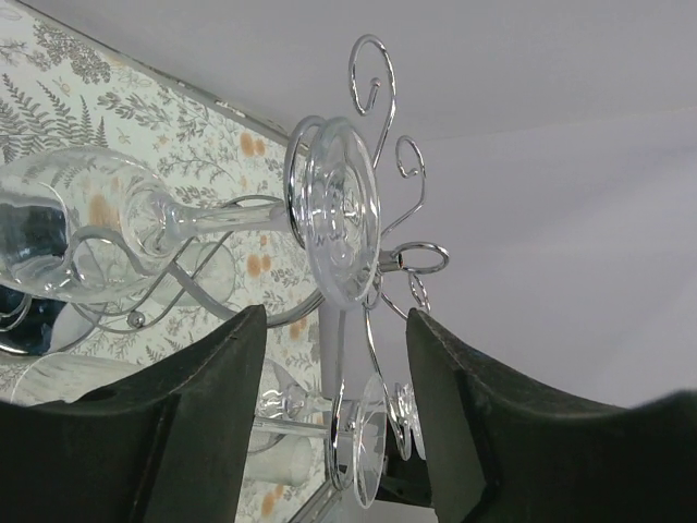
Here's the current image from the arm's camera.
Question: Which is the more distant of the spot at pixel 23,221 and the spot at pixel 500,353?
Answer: the spot at pixel 500,353

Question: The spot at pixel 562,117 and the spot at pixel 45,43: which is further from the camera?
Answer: the spot at pixel 562,117

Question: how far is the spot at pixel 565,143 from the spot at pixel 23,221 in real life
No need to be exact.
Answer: 88 centimeters

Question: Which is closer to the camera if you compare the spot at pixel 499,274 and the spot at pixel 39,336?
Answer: the spot at pixel 39,336

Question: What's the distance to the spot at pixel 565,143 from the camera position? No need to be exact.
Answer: 81 centimeters

